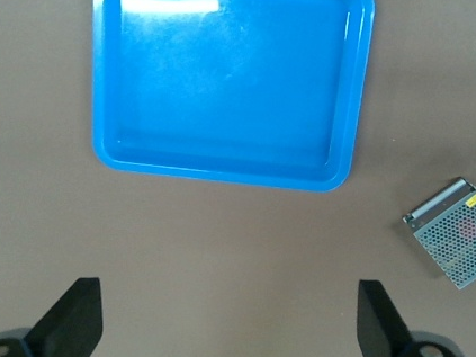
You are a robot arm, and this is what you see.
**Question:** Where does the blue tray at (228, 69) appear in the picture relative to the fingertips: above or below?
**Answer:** Above.

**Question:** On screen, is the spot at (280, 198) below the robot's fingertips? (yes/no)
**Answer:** No.

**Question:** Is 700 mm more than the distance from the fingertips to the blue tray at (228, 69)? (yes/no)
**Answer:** Yes.

